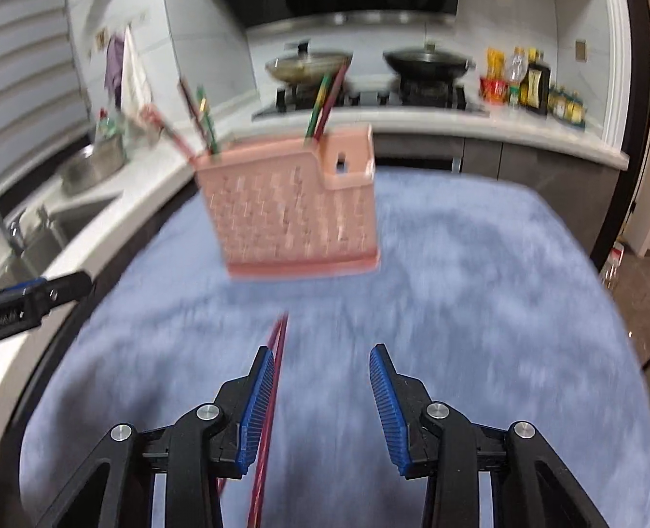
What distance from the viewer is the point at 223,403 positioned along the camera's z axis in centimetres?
7.9

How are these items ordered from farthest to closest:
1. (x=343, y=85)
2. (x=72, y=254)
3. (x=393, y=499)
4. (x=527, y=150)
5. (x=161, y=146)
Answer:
(x=343, y=85)
(x=161, y=146)
(x=527, y=150)
(x=72, y=254)
(x=393, y=499)

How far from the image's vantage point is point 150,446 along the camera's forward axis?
60mm

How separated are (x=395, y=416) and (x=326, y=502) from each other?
15.0 cm

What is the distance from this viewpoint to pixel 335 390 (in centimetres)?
22.9

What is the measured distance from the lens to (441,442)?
0.060 meters

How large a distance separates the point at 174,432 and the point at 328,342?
0.693 ft

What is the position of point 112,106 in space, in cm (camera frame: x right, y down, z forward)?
(-76.7, -59.0, 77.3)

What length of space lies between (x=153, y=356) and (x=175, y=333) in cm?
3.7

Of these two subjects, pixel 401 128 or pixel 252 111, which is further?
pixel 252 111

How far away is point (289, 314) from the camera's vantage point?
0.984ft

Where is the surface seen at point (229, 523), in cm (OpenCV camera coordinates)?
(-6.9, 18.7, 14.7)

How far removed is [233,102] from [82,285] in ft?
3.721

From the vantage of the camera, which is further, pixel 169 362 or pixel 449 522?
pixel 169 362

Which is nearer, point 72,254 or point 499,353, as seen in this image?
point 499,353

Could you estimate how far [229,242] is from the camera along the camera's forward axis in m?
0.333

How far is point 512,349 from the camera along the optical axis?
0.226m

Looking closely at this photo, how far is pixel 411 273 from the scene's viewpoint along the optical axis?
31.8 cm

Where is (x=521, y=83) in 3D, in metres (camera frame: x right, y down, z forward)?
(0.800, -0.753, 0.854)

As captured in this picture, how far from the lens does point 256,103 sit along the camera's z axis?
3.879 feet

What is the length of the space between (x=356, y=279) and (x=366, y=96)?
915 mm

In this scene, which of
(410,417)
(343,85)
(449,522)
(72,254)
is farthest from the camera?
(343,85)

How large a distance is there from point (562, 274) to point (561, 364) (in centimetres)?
13.5
